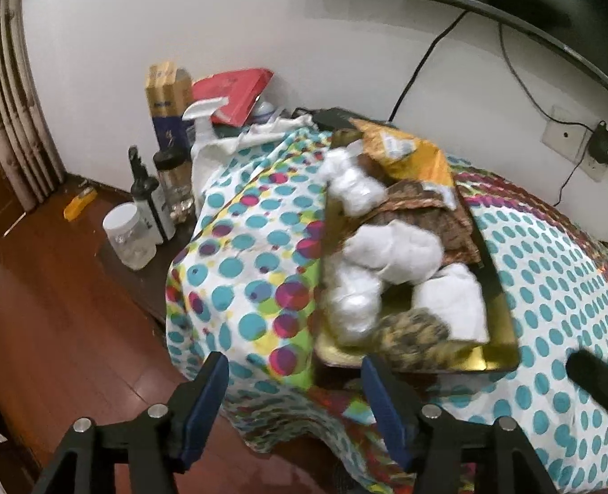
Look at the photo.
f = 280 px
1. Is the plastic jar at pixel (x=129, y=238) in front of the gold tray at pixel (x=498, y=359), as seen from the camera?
No.
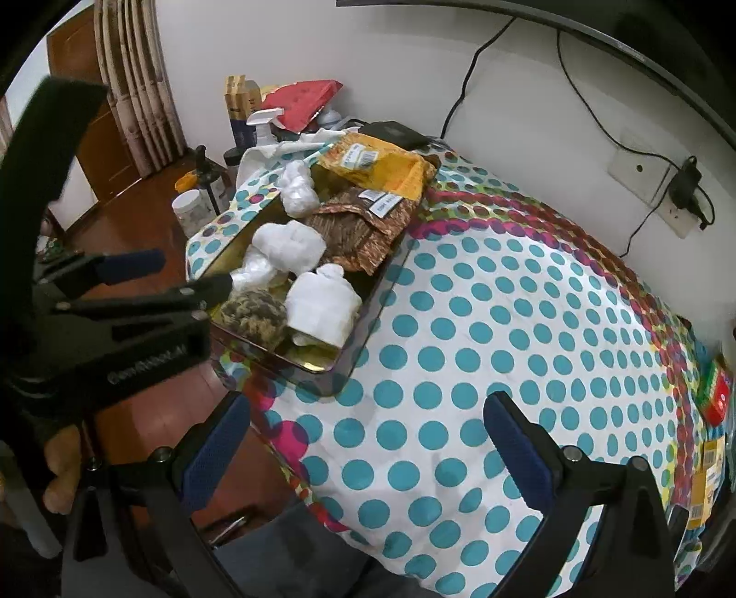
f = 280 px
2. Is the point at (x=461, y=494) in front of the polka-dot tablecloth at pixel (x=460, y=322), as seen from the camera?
Yes.
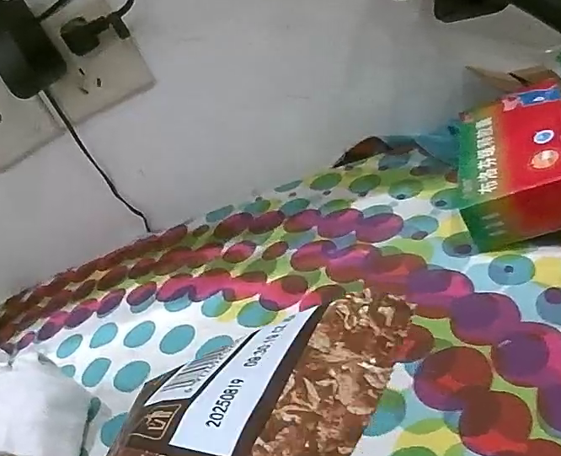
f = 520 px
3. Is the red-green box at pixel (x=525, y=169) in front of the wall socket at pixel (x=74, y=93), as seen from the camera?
Yes.
